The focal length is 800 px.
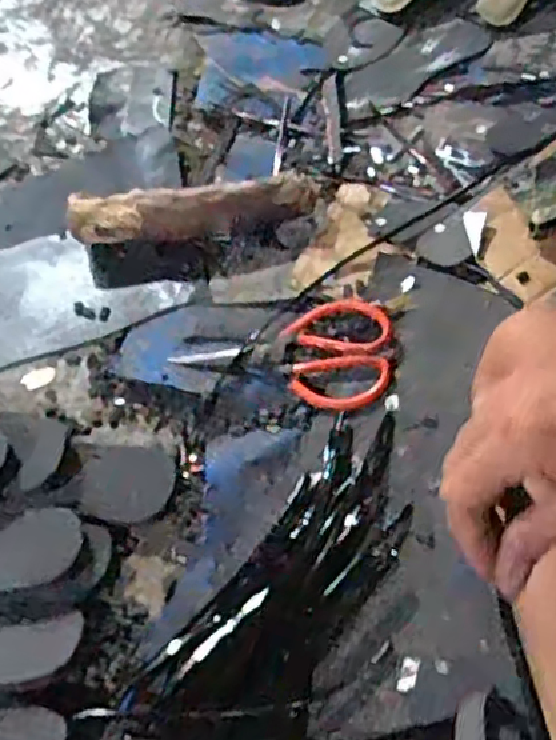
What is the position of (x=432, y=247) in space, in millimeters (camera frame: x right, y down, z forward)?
(161, -128, 809)

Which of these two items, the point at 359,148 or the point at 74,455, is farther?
the point at 359,148

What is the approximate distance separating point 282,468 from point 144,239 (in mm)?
304

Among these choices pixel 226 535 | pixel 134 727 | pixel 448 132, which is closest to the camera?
pixel 134 727

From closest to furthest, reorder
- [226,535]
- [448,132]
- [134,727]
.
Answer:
[134,727] < [226,535] < [448,132]

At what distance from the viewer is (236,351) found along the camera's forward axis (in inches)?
30.50

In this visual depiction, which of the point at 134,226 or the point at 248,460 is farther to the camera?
the point at 134,226

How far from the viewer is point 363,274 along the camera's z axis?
79.9 cm

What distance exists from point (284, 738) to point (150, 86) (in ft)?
2.610

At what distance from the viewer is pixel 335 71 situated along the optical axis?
3.296ft

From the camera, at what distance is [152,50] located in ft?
3.635

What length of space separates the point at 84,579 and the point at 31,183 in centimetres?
51.9

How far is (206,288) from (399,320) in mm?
212

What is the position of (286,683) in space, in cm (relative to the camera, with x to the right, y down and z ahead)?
(1.0, 22.9, 61.9)

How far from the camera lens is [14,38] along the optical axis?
1.168 m

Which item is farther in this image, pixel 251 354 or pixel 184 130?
pixel 184 130

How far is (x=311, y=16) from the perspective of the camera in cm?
108.7

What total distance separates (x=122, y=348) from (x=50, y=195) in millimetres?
271

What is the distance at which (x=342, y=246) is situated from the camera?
0.829m

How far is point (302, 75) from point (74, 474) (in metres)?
0.578

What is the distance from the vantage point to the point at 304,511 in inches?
27.11

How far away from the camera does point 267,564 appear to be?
67.6cm

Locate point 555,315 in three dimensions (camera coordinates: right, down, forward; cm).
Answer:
(19.8, -3.9, 54.7)
